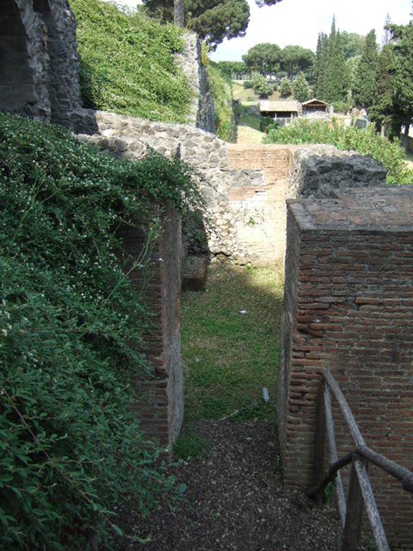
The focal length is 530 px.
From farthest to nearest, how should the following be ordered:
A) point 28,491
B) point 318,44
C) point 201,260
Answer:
point 318,44, point 201,260, point 28,491

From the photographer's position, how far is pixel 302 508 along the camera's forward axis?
395cm

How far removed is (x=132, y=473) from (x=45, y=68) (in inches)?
279

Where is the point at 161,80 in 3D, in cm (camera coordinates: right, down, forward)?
(-106, -461, 1254)

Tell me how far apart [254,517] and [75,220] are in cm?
245

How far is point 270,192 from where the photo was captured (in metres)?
10.2

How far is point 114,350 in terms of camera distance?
3424 mm

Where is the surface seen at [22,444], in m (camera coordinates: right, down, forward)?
(-0.72, 0.66, 2.06)

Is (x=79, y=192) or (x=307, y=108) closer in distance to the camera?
(x=79, y=192)

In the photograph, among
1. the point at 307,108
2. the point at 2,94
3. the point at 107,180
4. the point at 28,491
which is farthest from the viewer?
the point at 307,108

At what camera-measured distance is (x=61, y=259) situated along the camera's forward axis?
3.37 metres

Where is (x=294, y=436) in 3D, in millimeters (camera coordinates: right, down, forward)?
(667, 1211, 4000)

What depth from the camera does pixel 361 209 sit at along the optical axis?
4.07m

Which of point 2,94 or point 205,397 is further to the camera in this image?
point 2,94

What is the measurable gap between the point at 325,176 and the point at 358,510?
6.15 metres

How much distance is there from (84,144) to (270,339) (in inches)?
159

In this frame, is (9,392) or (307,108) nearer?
(9,392)

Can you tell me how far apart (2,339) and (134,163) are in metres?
1.93

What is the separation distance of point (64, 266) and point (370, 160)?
6509mm

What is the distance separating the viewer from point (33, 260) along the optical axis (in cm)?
322

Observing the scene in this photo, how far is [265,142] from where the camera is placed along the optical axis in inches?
670

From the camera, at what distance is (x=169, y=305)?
429 centimetres

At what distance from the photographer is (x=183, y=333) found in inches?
286
